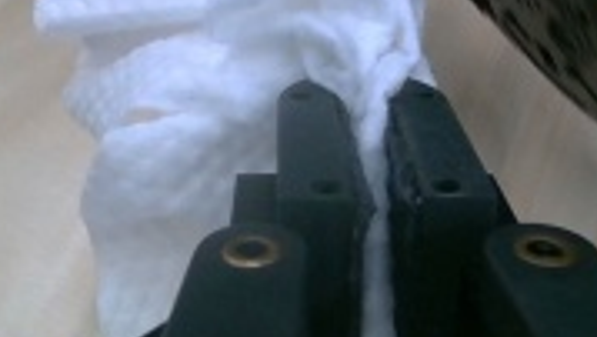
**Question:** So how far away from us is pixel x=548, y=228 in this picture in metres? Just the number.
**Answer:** 0.075

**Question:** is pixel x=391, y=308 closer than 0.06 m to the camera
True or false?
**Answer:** false

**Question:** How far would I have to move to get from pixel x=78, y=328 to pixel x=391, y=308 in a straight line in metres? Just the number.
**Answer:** 0.102

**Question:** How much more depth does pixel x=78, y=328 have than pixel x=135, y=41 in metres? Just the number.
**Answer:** 0.048

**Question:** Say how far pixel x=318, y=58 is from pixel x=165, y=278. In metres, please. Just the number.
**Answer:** 0.045

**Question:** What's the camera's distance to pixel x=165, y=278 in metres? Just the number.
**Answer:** 0.121

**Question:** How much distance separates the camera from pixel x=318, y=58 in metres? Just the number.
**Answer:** 0.107

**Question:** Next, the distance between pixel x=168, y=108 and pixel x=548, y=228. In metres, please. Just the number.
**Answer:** 0.059

